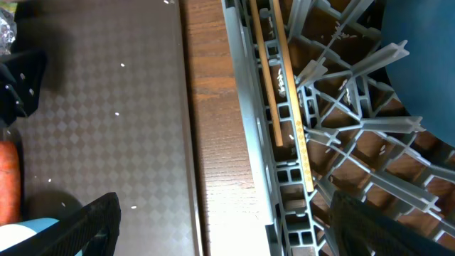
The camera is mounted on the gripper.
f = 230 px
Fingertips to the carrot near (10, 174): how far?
Looks like 35.7 cm.
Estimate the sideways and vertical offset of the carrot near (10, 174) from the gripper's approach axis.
Shift 28.8 cm to the left and 11.4 cm down.
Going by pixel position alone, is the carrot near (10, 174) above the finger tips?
Yes.
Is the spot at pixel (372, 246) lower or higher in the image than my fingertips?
In the image, the spot at pixel (372, 246) appears lower than the fingertips.
